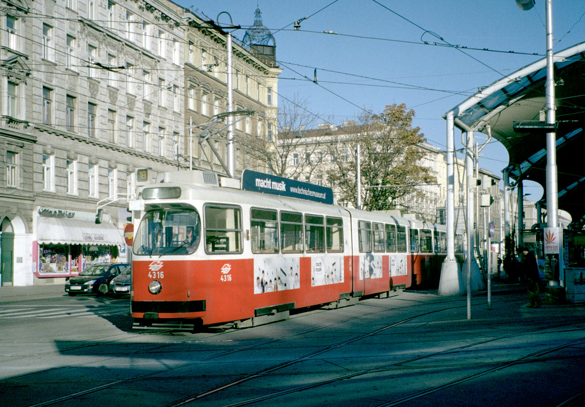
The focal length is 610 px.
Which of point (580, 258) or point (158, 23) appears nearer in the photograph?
point (580, 258)

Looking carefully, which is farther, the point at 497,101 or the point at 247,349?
the point at 497,101

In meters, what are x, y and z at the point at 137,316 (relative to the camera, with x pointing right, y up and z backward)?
(-2.86, -2.09, -11.27)

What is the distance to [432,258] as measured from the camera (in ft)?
87.5

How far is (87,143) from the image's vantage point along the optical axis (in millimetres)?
35250

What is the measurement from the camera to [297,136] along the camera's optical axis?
3638 centimetres

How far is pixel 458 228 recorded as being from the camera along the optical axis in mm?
33656

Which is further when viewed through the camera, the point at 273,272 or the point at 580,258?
the point at 580,258

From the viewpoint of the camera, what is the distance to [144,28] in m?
40.7

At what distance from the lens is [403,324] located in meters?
13.5

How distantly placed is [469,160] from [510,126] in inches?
358

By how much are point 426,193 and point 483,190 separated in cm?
5496

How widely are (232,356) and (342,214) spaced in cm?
811

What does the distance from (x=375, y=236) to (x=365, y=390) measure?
12.9 m

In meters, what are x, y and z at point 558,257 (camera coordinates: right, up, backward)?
(7.58, -1.55, -17.36)

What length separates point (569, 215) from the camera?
175ft

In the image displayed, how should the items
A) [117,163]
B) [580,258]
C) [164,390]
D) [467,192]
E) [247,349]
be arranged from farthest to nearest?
[117,163] > [580,258] > [467,192] > [247,349] > [164,390]

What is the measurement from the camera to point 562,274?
57.2 ft

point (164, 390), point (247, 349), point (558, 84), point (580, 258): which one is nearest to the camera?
point (164, 390)

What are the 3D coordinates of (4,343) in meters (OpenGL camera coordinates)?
(-5.31, -2.59, -11.24)

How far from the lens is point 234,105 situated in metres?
48.8

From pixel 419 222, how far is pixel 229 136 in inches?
352

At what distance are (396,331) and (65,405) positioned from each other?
7.37 meters
